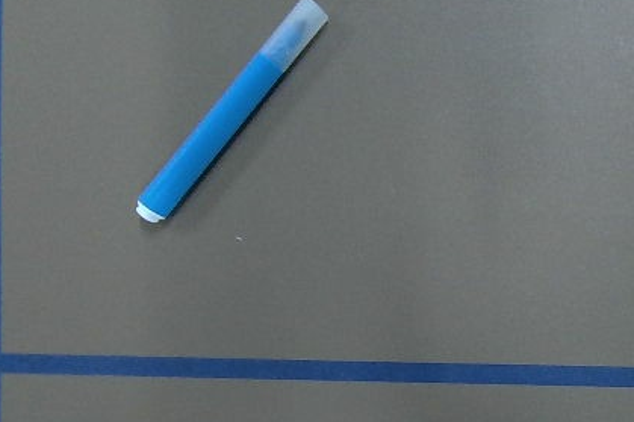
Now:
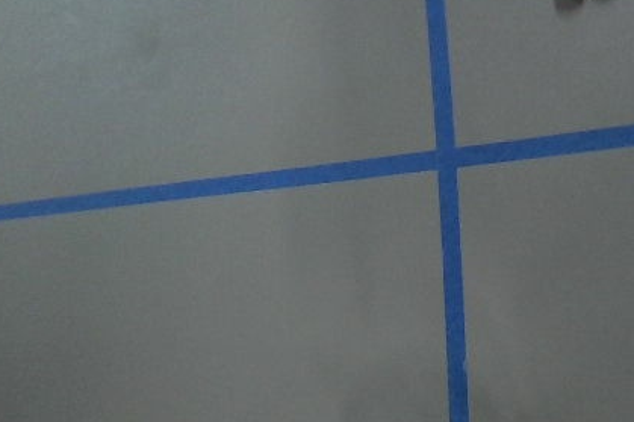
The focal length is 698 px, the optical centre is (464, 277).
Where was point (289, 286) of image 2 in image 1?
out of view
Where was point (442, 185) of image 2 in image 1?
out of view
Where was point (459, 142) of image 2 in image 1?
[4, 349]
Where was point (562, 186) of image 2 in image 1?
[100, 405]
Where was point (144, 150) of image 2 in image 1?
out of view
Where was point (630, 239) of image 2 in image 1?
out of view
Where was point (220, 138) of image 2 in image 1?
out of view
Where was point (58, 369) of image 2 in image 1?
out of view
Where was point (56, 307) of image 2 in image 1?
out of view
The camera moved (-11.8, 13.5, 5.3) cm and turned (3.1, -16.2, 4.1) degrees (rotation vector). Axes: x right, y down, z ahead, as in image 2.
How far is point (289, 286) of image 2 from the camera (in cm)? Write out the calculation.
In image 1: out of view, so can't triangulate
Depth by eye ≈ 37.1 cm
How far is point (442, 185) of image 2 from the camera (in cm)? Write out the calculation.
In image 1: out of view, so can't triangulate
Depth by eye ≈ 34.6 cm
